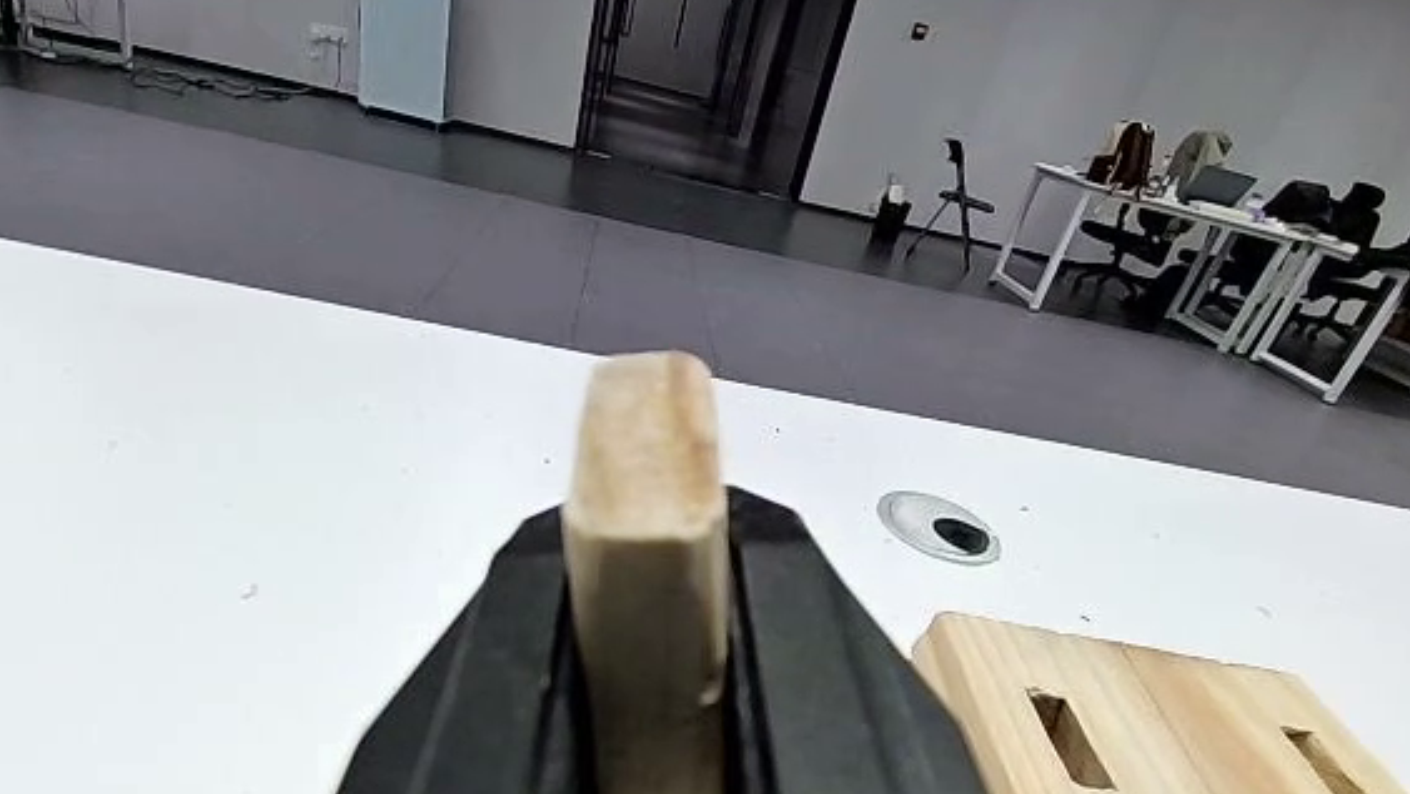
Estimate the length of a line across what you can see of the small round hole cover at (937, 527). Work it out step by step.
Actual span: about 6.3 cm
Endpoints: (881, 499), (998, 557)
Apparent span = sqrt((998 - 881)^2 + (557 - 499)^2) = 131 px
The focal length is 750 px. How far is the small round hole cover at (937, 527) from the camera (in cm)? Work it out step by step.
Depth = focal length * actual span / apparent span = 750 * 6.3 / 131 = 36.1 cm
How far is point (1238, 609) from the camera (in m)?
0.39
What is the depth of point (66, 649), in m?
0.21
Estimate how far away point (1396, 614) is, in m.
0.42
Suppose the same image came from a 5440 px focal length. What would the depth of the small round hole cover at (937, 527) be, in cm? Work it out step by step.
Depth = focal length * actual span / apparent span = 5440 * 6.3 / 131 = 261.6 cm
